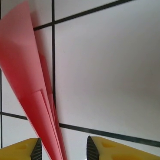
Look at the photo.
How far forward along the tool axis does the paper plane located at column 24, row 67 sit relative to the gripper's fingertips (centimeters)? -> 11.2
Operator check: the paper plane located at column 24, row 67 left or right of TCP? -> left
